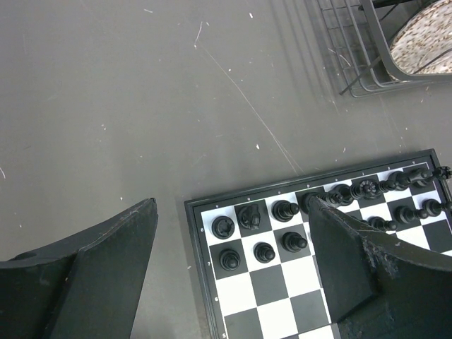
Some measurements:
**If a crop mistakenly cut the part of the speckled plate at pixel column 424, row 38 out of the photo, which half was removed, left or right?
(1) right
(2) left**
(1)

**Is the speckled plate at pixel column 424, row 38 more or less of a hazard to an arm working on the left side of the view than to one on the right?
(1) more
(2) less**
(2)

